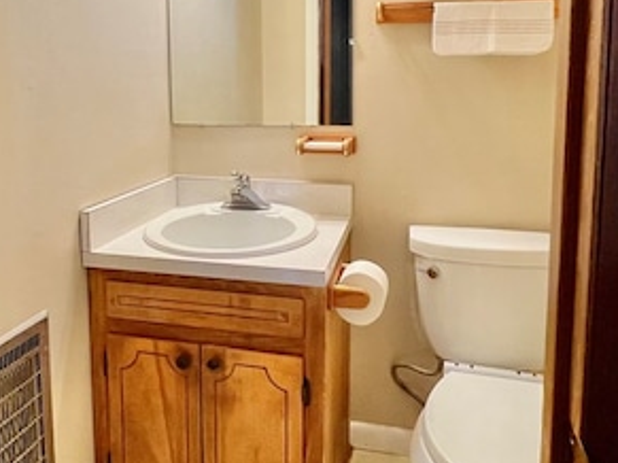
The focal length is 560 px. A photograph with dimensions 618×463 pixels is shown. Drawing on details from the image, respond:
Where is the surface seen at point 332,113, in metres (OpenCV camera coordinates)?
(0.08, -0.41, 1.87)

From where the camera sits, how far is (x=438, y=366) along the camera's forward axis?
2030 millimetres

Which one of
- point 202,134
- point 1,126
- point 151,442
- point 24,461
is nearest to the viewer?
point 1,126

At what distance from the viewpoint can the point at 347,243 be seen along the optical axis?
1895mm

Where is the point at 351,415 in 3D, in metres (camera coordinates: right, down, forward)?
(0.15, 0.63, 2.15)

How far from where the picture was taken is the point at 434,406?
4.91ft

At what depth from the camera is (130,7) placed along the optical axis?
1.63 meters

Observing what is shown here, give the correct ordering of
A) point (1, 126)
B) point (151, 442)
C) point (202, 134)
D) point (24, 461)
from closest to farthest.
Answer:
1. point (1, 126)
2. point (24, 461)
3. point (151, 442)
4. point (202, 134)

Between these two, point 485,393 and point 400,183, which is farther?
point 400,183

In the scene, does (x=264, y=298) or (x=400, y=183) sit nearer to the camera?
(x=264, y=298)

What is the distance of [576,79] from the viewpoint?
0.49 m

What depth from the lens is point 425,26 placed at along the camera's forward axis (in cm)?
173

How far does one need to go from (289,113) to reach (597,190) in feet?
4.99

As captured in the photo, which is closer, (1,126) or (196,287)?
(1,126)

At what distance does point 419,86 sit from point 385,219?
1.51 ft

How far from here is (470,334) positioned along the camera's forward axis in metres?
1.75

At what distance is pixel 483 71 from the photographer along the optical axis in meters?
1.75

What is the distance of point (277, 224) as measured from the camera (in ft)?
6.04

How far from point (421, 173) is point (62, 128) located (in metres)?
1.11

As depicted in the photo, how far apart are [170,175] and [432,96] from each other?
0.96m

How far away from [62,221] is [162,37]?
2.61ft

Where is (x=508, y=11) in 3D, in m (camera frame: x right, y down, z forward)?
(0.59, -0.66, 1.59)

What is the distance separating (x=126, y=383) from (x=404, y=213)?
999 millimetres
